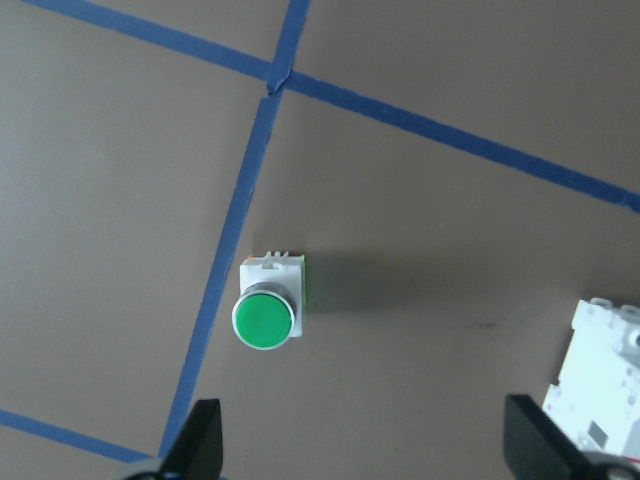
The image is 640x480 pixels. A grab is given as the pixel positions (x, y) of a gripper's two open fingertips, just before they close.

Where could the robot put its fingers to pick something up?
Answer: [[223, 293], [323, 294]]

